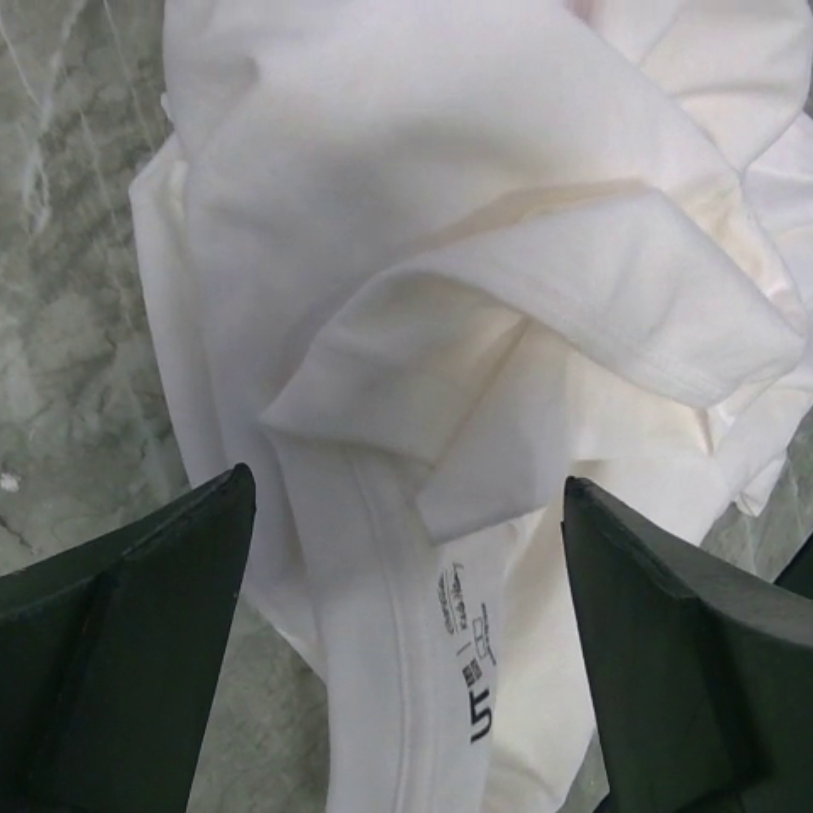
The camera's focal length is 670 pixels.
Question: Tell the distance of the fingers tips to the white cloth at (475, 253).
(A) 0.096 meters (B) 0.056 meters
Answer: (B)

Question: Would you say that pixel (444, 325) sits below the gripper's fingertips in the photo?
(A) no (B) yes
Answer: (A)

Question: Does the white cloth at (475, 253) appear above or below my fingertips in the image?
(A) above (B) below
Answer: (A)

